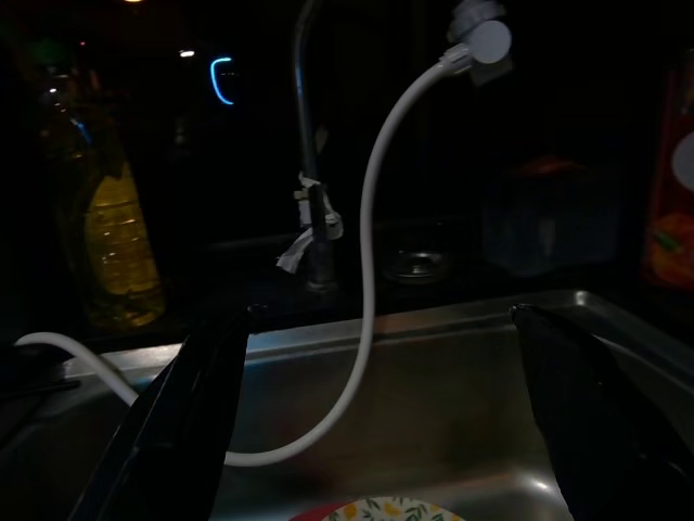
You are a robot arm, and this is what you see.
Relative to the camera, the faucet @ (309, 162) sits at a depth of 41.1cm.
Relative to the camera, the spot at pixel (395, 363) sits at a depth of 40.4cm.
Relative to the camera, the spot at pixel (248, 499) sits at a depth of 41.0cm.
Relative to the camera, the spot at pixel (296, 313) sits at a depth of 42.1cm.
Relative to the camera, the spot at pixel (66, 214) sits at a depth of 40.2cm.
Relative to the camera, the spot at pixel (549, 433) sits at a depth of 8.8cm.
